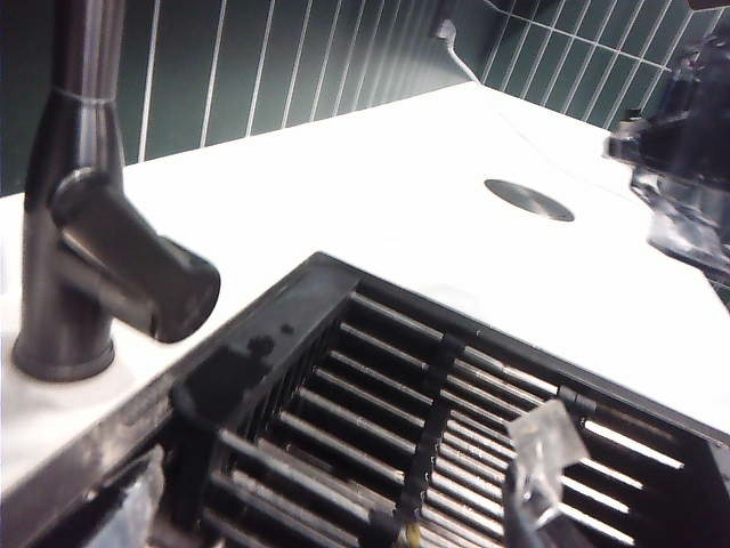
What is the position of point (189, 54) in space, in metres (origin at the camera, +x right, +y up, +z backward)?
(-0.140, 0.168, -0.395)

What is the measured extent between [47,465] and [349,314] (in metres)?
0.262

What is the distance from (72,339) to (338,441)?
19.8cm

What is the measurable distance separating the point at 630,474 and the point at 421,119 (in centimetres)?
92.0

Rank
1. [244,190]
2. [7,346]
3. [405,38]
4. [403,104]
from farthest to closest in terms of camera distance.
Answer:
[403,104] > [405,38] > [244,190] > [7,346]

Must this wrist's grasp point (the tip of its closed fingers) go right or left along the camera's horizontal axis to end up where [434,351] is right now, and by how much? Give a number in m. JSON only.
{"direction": "right", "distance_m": 0.059}

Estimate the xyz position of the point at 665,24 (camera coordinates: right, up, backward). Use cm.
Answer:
(91.1, 78.6, -162.6)

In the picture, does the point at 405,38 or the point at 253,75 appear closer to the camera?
the point at 253,75

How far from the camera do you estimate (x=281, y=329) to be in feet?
1.156

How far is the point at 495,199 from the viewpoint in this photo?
0.846 meters

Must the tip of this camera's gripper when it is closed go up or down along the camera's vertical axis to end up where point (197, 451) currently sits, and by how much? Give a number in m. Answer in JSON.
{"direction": "down", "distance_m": 0.054}

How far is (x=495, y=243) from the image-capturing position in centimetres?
66.1

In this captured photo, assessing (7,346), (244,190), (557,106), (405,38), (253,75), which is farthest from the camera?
(557,106)

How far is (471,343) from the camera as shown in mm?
441

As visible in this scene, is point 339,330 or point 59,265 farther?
point 339,330

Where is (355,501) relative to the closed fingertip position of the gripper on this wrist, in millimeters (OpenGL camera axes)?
(-1, -78, -171)

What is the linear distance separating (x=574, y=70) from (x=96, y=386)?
1.841 meters

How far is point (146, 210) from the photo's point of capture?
40.0 cm

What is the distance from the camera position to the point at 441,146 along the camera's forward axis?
1.045 meters

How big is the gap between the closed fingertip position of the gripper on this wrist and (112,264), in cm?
16.1

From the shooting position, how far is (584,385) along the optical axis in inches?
16.59

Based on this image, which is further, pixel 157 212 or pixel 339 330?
pixel 339 330

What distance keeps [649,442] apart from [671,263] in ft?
1.700

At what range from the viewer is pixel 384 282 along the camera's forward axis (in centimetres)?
46.5

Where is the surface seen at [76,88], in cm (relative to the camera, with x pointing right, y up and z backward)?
(-12.1, 7.6, -21.1)

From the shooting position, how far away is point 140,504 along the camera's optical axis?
9.3 centimetres

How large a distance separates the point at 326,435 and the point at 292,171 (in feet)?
1.197
